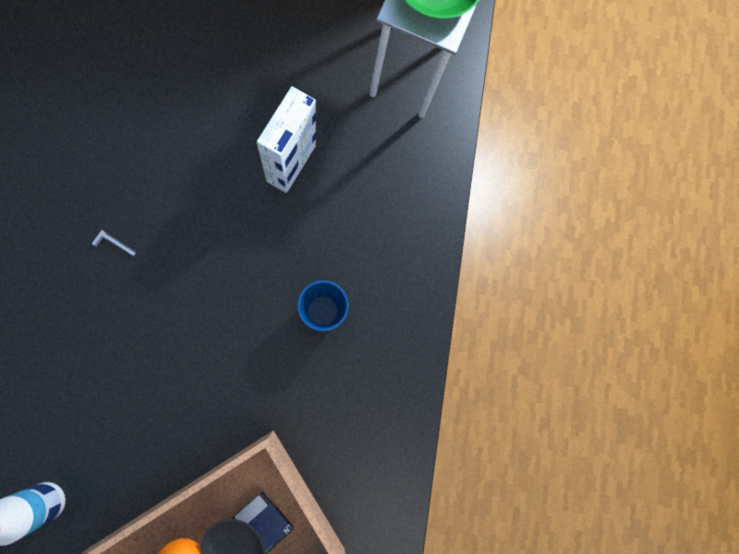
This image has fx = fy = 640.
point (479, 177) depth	70 in
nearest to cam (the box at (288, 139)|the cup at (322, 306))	The box
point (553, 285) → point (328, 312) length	37 in
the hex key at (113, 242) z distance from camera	38 in
